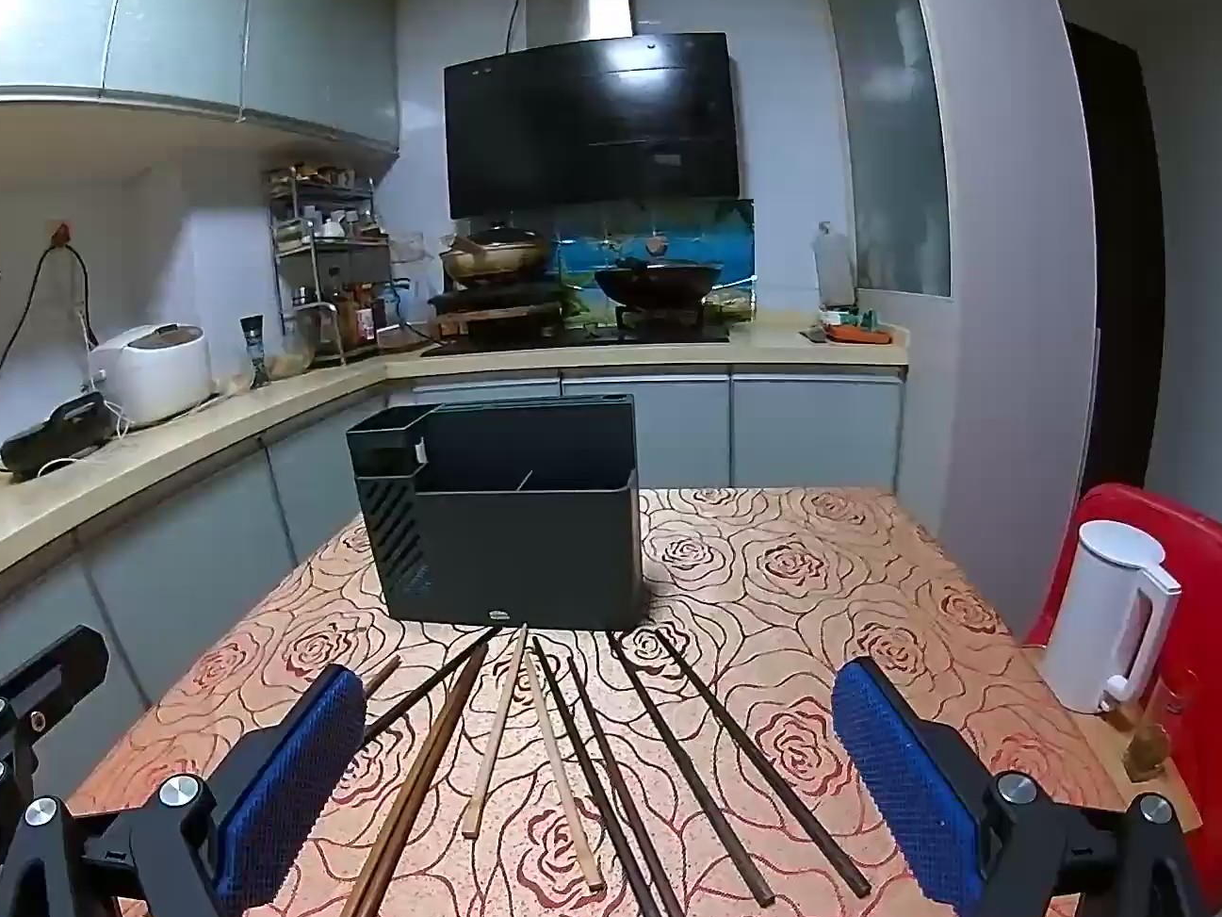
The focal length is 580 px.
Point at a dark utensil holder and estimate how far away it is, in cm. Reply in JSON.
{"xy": [496, 513], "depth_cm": 40.5}
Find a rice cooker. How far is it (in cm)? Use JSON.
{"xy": [151, 372], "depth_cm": 90.6}
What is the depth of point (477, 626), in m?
0.448
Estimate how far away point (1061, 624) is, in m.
0.577
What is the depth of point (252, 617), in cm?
46.8
